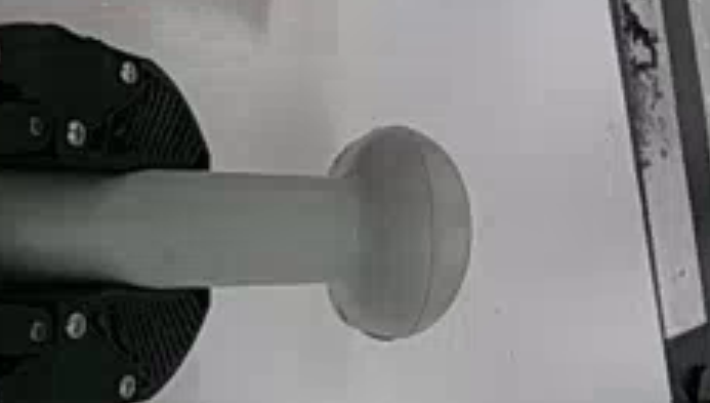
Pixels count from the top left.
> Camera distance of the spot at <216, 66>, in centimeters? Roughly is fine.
Roughly 30 centimeters from the viewpoint.
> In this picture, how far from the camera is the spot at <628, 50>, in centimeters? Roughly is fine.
It's about 237 centimeters away.
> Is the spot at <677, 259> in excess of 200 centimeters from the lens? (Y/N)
Y
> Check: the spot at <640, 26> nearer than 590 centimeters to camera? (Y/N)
Y
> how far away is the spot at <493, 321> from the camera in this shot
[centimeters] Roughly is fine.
Maybe 41 centimeters.
